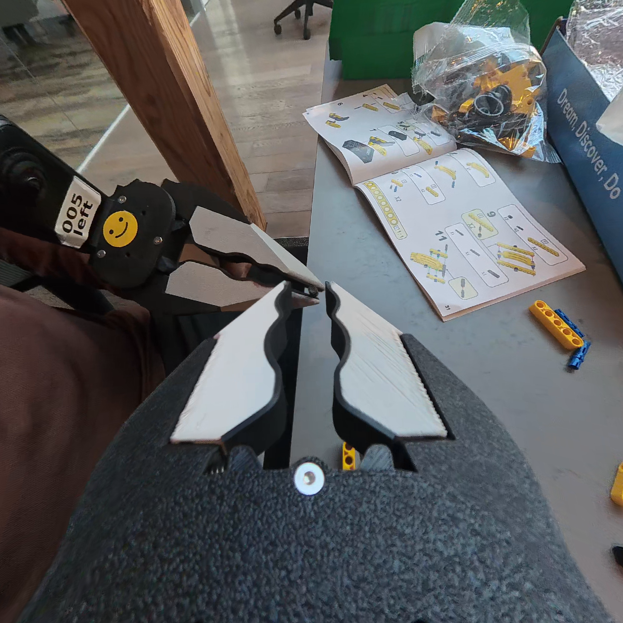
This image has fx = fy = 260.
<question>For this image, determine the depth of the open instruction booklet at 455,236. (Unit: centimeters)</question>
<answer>24.2cm from the camera.</answer>
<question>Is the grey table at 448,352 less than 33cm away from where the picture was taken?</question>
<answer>yep</answer>
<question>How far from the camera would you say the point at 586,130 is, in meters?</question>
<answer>Its depth is about 0.237m.</answer>
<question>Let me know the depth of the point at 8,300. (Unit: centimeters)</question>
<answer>About 22.7cm from the camera.</answer>
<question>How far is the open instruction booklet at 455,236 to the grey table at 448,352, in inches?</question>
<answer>Just about 4.5in.</answer>
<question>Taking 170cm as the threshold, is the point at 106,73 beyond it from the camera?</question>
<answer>yep</answer>
